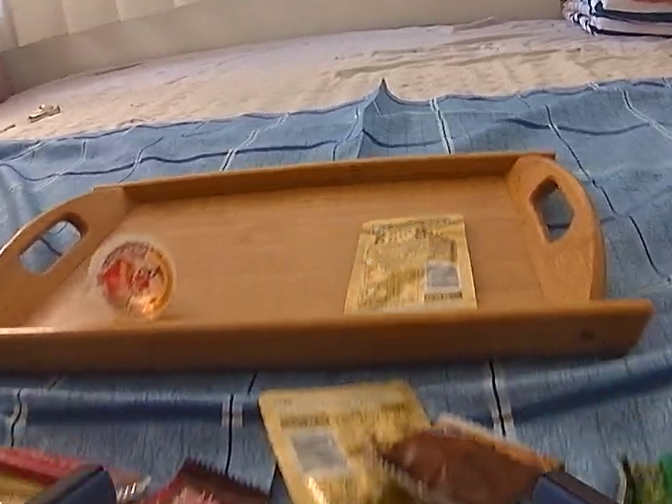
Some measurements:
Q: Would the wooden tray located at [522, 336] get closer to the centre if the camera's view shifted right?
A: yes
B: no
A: A
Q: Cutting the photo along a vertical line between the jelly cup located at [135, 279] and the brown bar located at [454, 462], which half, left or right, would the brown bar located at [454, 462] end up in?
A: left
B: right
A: B
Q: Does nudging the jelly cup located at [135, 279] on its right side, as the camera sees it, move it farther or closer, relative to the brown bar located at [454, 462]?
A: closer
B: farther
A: B
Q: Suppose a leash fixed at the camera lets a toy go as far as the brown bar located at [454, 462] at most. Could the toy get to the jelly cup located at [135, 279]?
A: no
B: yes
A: A
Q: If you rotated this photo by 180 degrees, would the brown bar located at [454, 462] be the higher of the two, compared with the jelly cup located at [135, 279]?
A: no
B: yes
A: B
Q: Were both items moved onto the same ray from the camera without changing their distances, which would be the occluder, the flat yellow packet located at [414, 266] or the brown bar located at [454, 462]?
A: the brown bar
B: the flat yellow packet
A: A
